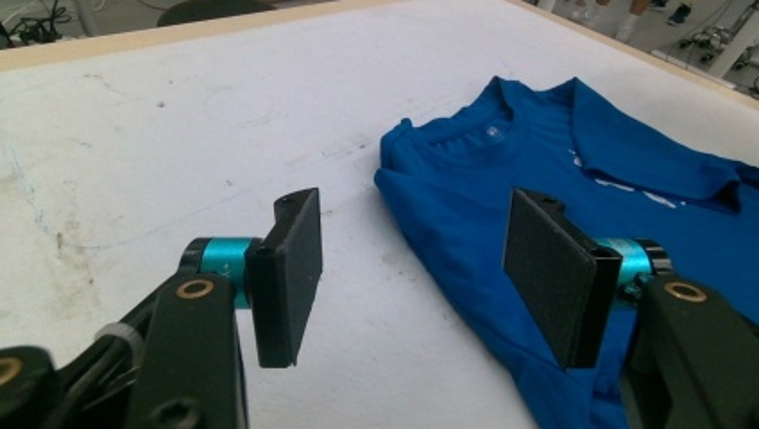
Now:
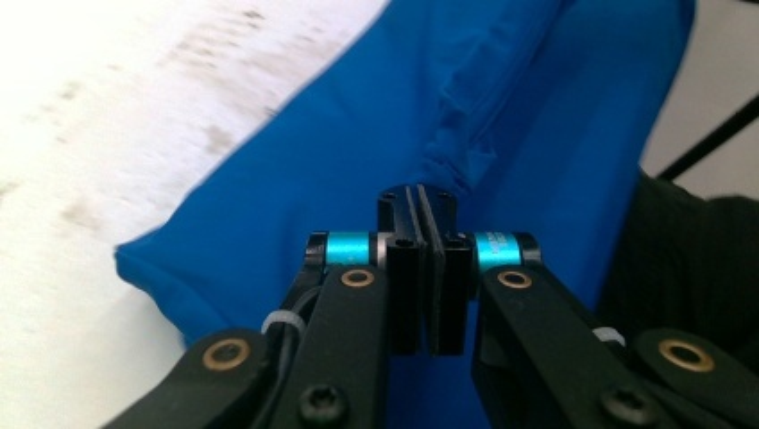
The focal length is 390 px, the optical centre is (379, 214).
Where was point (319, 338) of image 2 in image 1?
on the gripper
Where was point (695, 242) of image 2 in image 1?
out of view
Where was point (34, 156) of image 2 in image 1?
[341, 190]
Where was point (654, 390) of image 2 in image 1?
on the gripper
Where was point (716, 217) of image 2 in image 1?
out of view
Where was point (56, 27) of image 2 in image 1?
[338, 80]
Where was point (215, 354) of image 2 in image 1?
on the gripper
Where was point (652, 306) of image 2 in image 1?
out of view
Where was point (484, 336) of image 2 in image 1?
on the gripper
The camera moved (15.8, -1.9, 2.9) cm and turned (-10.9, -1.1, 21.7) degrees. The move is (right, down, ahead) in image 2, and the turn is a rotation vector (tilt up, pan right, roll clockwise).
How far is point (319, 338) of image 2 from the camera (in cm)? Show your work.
Same point in image 1: it moves with the camera, so can't triangulate
Depth by eye: about 6.0 cm
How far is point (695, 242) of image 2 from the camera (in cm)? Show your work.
Same point in image 1: out of view, so can't triangulate
Depth by eye: about 32.1 cm
